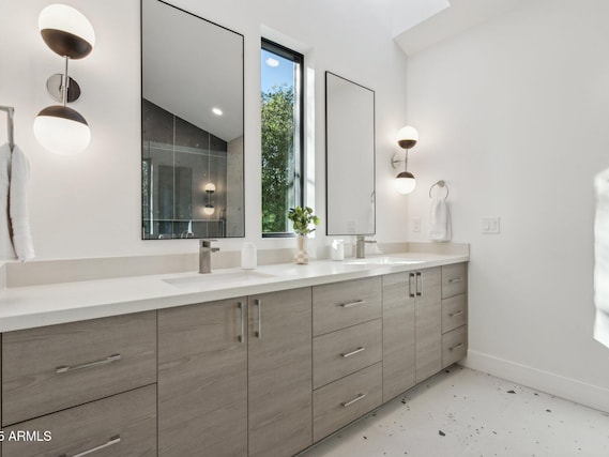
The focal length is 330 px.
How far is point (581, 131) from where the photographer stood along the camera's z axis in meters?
1.92

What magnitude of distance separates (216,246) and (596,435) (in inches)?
87.8

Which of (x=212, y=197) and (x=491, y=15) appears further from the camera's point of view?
(x=491, y=15)

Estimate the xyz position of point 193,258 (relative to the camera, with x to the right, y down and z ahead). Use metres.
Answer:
(-0.57, 0.15, 1.69)

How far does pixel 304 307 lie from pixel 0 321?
0.97 meters

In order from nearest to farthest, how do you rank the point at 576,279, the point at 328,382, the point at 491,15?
1. the point at 328,382
2. the point at 576,279
3. the point at 491,15

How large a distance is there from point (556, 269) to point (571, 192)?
495mm

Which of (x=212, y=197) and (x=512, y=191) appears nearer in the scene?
(x=212, y=197)

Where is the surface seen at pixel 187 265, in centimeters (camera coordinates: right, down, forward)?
(-59, 19, 168)

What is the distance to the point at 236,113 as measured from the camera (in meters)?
1.86

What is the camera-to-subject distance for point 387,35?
272cm

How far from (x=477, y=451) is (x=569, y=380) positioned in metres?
0.94

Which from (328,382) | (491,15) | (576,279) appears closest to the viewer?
(328,382)

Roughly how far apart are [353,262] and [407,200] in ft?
3.67

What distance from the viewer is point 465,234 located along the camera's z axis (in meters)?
2.48

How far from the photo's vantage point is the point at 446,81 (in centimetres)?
259

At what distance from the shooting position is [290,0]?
6.89 ft

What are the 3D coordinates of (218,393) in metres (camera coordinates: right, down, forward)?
(-0.31, 0.60, 1.19)

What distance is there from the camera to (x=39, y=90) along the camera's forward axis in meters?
1.32

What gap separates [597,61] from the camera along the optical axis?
187 centimetres

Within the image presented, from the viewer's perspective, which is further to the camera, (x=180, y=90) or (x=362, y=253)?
(x=362, y=253)

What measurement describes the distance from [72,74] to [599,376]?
3.13 meters

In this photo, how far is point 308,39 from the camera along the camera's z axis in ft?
7.18
